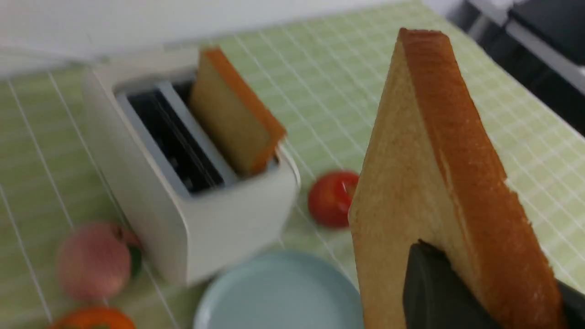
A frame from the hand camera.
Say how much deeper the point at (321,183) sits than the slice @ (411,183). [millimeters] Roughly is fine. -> That's about 351 millimetres.
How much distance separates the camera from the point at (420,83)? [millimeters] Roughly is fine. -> It's roughly 121 millimetres from the lens.
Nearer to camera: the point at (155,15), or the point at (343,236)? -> The nearer one is the point at (343,236).
